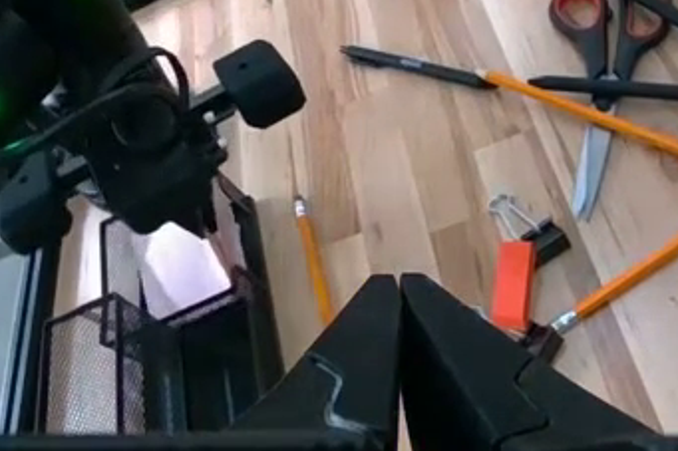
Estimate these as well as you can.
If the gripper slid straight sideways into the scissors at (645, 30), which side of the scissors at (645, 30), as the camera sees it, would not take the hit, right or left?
right
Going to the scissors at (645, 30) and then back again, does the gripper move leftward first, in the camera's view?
no
